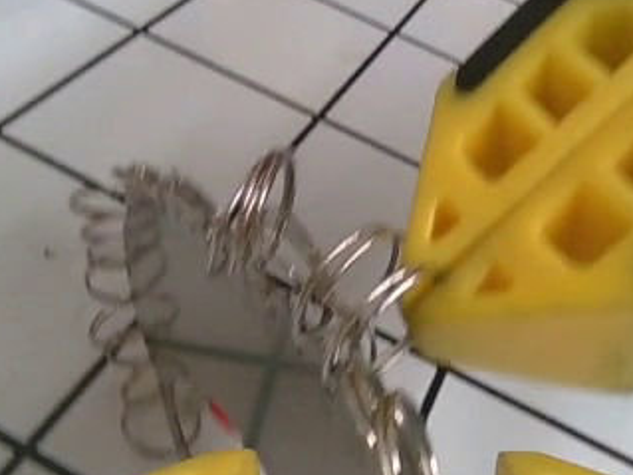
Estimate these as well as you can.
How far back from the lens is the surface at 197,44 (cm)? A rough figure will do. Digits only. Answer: 39
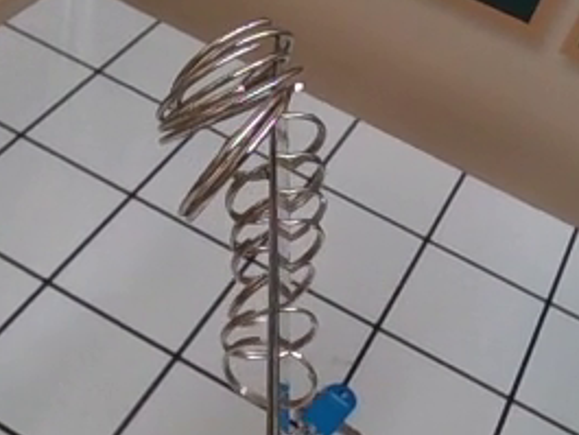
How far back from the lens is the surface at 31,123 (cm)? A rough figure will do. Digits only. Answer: 66
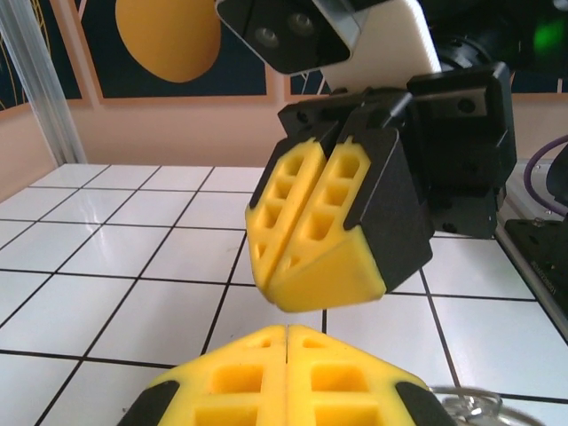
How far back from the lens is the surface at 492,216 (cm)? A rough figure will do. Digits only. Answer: 14
